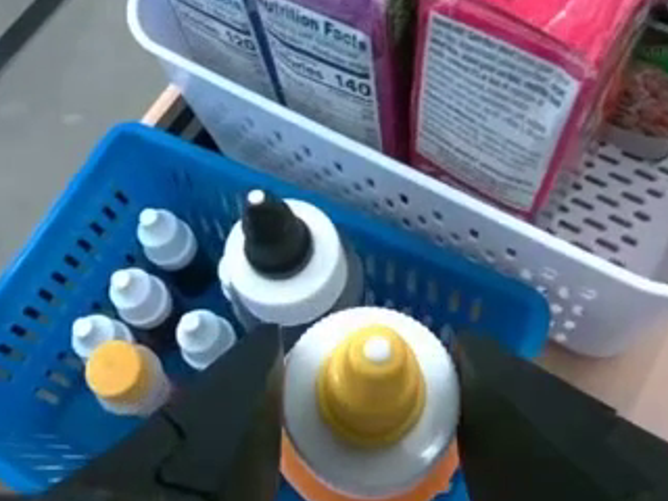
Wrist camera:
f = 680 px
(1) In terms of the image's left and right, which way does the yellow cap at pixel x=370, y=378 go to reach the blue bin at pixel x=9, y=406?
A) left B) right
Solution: A
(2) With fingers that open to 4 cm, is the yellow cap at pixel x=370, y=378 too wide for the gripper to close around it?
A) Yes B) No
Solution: B
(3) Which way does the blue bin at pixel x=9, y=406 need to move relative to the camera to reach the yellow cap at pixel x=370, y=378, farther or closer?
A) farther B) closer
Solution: B
